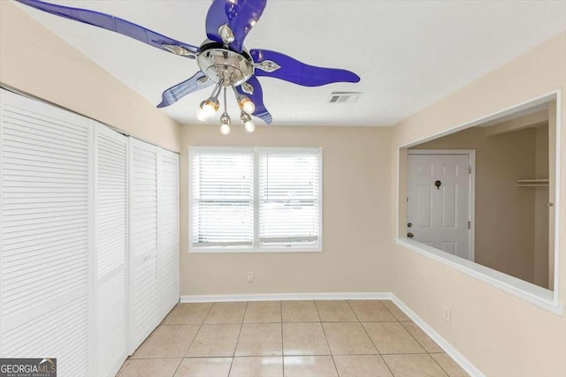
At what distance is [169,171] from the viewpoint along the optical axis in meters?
3.02

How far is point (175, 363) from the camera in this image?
2184mm

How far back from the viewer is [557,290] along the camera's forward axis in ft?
4.58

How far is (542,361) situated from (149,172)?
339cm

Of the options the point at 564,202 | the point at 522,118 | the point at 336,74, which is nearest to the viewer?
the point at 336,74

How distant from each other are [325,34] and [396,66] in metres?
0.67

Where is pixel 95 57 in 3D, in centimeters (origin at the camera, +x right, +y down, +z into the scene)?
(-128, -89, 166)

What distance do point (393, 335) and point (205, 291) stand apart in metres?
2.37

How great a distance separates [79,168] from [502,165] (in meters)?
4.64

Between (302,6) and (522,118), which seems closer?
(302,6)

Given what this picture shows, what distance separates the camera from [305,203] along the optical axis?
3432 millimetres

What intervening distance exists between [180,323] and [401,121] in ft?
12.0

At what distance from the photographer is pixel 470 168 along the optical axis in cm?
331

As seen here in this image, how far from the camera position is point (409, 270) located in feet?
9.80

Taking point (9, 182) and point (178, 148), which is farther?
point (178, 148)

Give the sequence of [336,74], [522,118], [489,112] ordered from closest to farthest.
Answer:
[336,74]
[489,112]
[522,118]

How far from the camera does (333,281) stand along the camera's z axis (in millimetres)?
3443

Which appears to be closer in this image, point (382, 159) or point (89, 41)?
point (89, 41)

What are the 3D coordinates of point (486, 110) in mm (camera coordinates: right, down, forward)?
(1543, -589, 1845)

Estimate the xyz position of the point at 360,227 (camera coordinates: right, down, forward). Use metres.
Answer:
(1.10, 0.55, 3.47)

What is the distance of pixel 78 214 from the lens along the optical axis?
1.59m

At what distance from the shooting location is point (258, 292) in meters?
3.40

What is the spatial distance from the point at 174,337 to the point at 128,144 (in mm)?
2009
